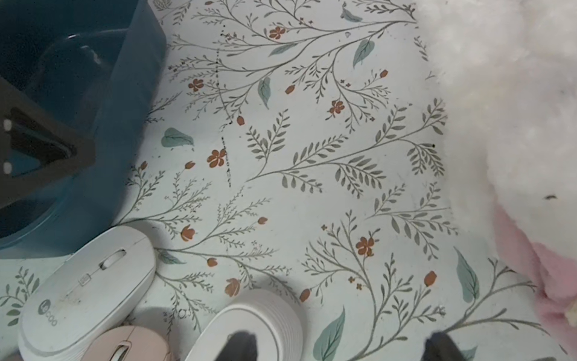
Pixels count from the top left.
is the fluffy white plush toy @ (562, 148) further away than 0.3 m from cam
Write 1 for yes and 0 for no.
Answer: 0
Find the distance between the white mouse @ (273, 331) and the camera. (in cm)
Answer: Around 25.7 cm
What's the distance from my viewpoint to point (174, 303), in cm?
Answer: Around 31.3 cm
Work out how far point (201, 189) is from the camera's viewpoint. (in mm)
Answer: Around 344 mm
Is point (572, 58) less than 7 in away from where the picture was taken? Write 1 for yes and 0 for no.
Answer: 0
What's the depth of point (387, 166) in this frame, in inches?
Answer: Around 12.2 in
